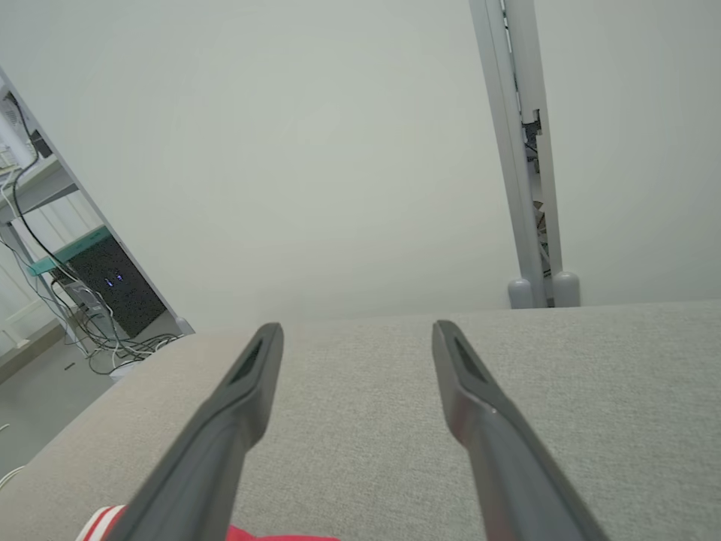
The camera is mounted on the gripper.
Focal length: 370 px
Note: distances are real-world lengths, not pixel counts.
- What's the length of the vector from the spot at (80, 172) to the spot at (202, 270)?
- 40.2 cm.
- Is it the spot at (456, 124) or the spot at (403, 331) that's closer to the camera?
- The spot at (403, 331).
- If you stretched a string from the spot at (403, 331) straight to the spot at (176, 188), how long would it be?
- 66.2 cm.
